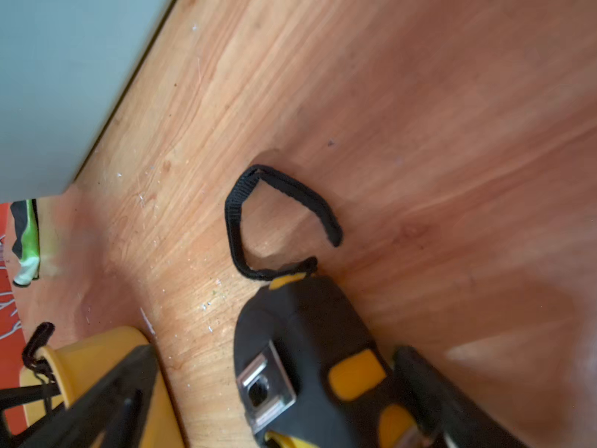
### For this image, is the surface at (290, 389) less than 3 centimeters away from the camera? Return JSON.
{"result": false}

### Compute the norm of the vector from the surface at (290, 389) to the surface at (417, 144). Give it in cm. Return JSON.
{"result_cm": 8.7}

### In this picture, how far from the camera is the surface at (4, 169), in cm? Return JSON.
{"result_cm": 18.9}

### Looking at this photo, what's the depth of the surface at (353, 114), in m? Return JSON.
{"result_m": 0.101}

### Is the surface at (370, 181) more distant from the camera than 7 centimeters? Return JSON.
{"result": true}

